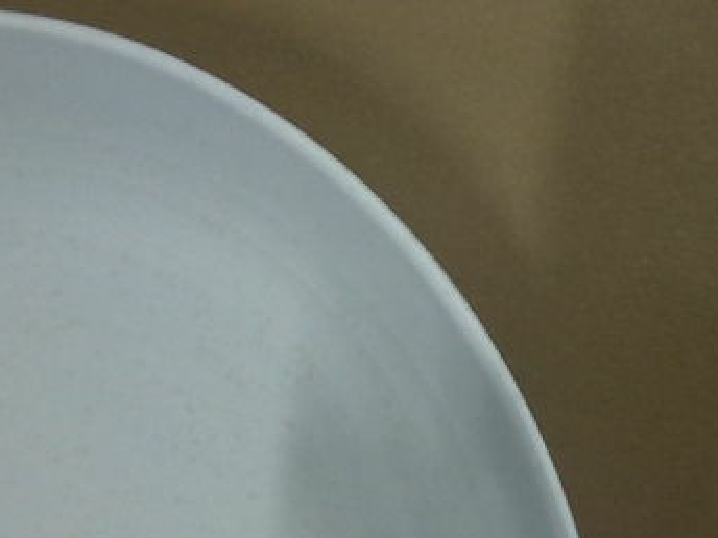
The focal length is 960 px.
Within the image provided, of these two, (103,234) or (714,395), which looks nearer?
(714,395)

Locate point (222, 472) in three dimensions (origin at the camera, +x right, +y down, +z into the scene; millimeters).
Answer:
(-24, 36, 179)

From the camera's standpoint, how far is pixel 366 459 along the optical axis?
169mm

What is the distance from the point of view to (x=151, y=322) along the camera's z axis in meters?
0.181

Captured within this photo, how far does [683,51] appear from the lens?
0.163 meters

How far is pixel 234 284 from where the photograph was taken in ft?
0.575

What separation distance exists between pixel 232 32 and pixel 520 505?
0.103 meters

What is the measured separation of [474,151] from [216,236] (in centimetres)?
4.8

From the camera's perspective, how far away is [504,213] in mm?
172

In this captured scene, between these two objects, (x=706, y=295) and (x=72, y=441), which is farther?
(x=72, y=441)

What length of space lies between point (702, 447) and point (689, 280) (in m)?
0.029

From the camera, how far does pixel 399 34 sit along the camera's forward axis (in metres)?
0.177

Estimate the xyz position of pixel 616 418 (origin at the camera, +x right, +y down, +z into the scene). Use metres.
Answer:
(0.045, 0.026, 0.166)

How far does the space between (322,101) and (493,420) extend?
0.227 ft

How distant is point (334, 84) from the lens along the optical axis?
18.1 centimetres

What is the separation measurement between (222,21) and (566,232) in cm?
7.7

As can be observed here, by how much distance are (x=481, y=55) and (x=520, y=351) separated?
5.4cm

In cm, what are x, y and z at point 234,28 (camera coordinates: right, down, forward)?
(-2.3, -4.6, 18.7)

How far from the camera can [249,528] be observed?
177 millimetres

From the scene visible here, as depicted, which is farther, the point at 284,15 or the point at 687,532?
the point at 284,15

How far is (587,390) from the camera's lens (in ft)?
0.549
